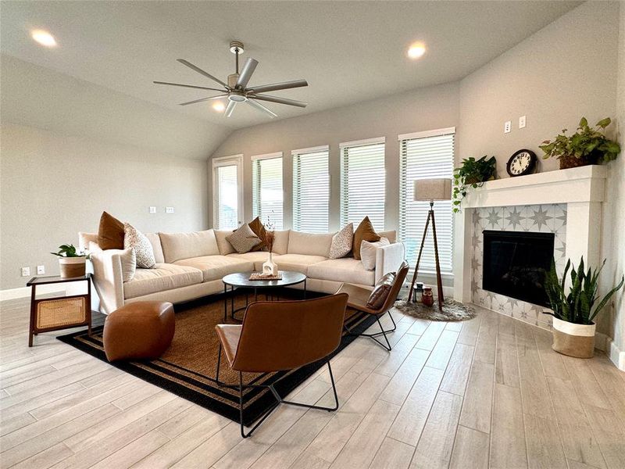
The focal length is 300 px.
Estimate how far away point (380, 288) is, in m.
2.578
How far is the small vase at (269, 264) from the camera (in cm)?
329.7
